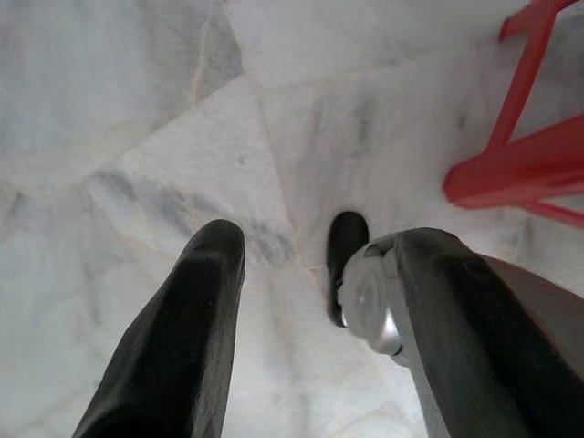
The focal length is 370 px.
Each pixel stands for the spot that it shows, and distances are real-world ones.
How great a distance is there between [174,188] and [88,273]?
22.9 cm

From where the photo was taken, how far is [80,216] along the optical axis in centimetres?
67.8

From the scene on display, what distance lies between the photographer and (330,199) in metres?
0.646

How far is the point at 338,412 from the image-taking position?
648 mm

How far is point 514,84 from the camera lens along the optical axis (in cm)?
54.1

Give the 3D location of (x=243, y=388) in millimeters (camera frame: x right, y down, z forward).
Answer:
(-96, 305, 657)

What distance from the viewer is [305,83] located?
0.647m

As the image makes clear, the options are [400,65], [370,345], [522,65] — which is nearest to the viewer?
[370,345]

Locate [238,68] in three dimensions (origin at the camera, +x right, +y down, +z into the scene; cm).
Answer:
(-10.3, -26.1, 65.2)

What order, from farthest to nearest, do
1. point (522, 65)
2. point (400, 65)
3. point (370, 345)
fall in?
point (400, 65) → point (522, 65) → point (370, 345)

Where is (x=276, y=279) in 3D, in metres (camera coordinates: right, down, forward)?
(-0.035, 0.110, 0.652)

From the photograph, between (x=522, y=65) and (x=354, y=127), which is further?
(x=354, y=127)

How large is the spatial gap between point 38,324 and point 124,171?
0.333 m

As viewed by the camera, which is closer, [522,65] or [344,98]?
[522,65]

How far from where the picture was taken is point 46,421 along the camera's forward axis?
0.693 m

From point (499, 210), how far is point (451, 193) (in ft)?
0.309

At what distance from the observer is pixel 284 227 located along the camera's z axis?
651 millimetres

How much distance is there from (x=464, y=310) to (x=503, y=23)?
0.739 metres

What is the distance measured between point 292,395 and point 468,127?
1.834ft

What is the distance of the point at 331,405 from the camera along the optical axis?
0.649 meters

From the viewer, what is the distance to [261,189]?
0.653 meters

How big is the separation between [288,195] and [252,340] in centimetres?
26.5

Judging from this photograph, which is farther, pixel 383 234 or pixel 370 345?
pixel 383 234
